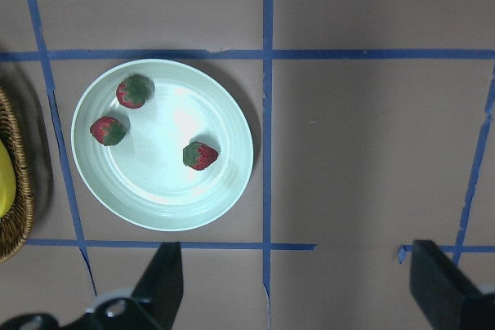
**Which of the strawberry at (198, 155) and the plate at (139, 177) is closer to the fingertips of the robot arm?**
The strawberry.

